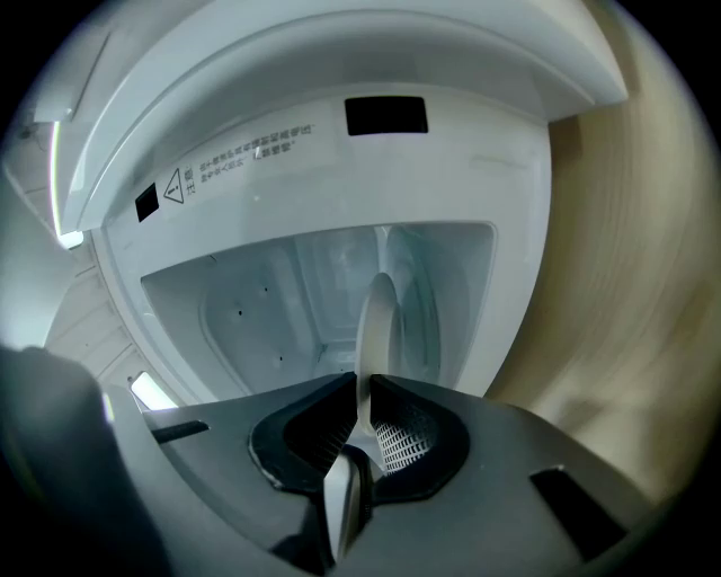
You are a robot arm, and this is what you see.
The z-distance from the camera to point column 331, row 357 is 0.374 metres.
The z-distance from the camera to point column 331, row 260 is 0.330 metres.
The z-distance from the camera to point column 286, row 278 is 0.304 metres.
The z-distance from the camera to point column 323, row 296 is 0.366 metres.
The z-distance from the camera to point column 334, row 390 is 0.080 metres.
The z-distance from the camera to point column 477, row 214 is 0.043 metres.
